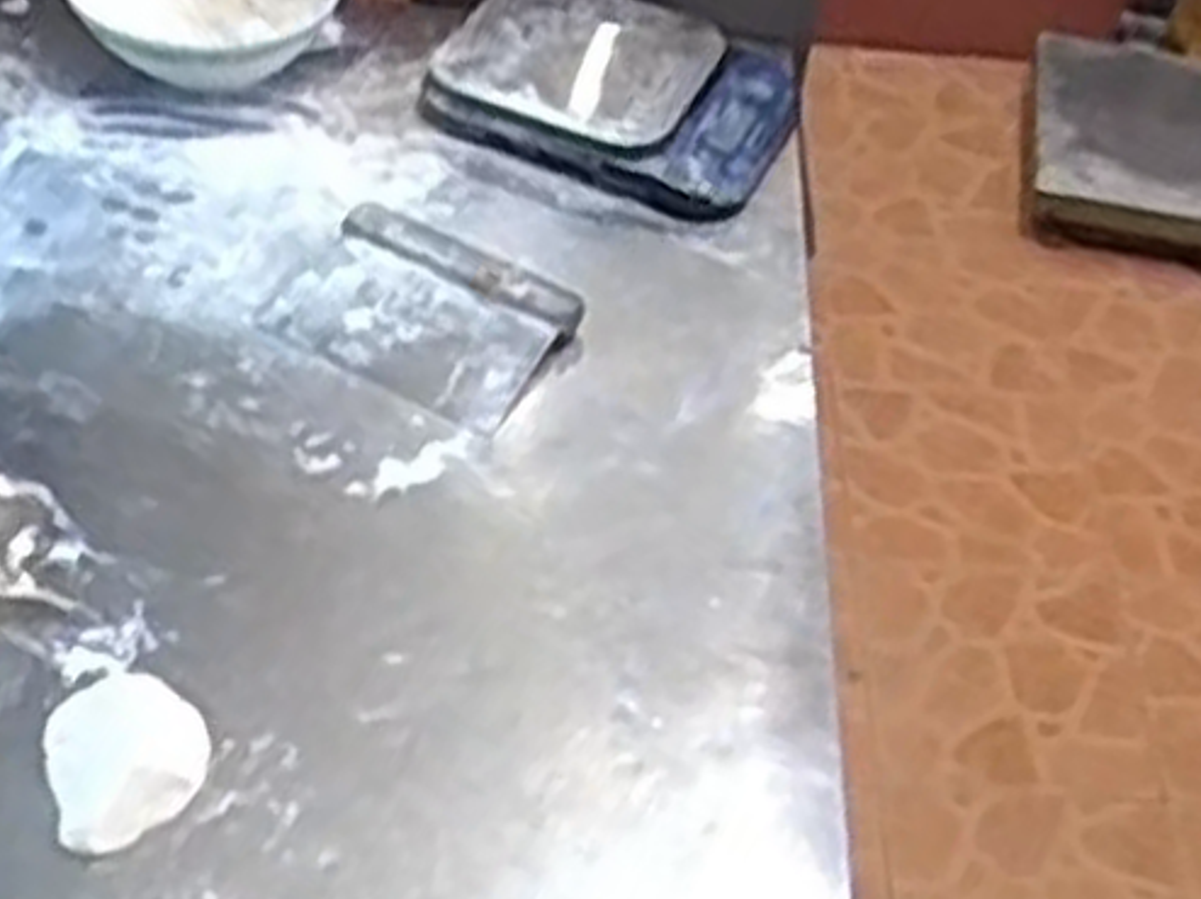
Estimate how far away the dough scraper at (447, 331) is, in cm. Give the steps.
Edge pixels: (314, 262), (539, 374)
True span ≈ 13.4 cm
Apparent span = √((539 - 314)² + (374 - 262)²) = 251 px
Focal length ≈ 1740 px
Distance = focal length · true span / apparent span = 1740 · 13.4 / 251 = 92.9 cm
